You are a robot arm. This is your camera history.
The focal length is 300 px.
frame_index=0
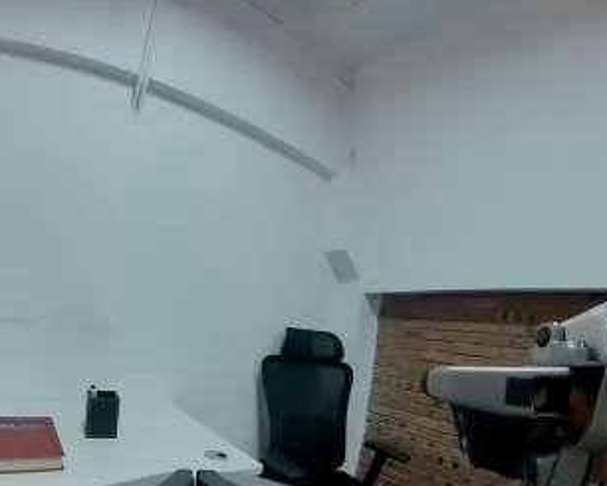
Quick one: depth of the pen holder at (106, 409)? Somewhere near 0.6 m.
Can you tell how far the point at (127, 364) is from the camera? I'd estimate 0.9 m.
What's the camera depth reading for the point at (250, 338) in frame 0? Maybe 1.4 m.
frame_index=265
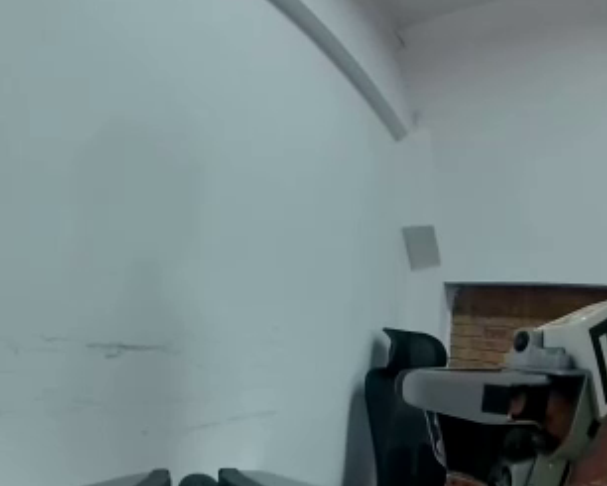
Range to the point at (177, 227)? 0.5 m or so.
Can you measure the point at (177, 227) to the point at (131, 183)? It's about 0.1 m.
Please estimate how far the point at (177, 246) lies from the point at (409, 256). I'd say 1.3 m.
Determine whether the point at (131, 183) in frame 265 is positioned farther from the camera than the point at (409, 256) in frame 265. nope
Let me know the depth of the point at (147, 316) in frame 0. I'd say 1.0 m.
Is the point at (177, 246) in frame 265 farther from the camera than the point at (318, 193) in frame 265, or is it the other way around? My answer is the point at (318, 193) in frame 265.
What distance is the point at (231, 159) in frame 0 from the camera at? That's 1.5 m.
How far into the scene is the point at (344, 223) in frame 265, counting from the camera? Close to 1.0 m.
